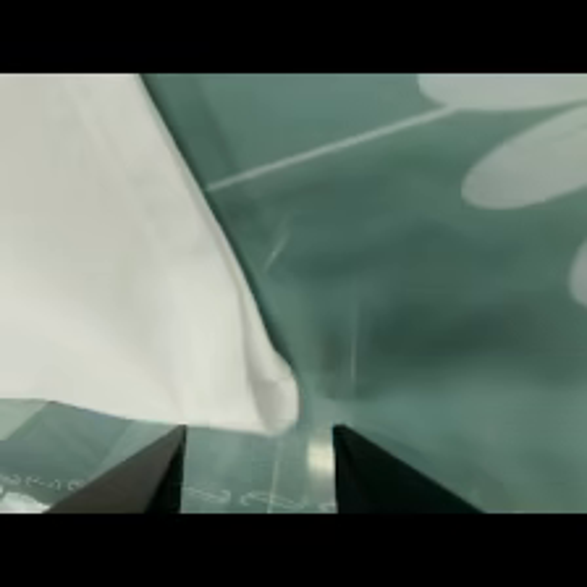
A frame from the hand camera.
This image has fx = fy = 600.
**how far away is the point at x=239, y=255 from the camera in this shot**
Roughly 16.5 centimetres.

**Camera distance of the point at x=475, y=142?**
That's 11.9 centimetres.

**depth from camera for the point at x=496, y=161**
Close to 12.0 centimetres.

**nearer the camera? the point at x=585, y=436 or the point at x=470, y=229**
That's the point at x=470, y=229.

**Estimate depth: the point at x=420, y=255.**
Roughly 14.1 centimetres from the viewpoint.

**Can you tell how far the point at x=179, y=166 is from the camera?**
15.0 centimetres or so.

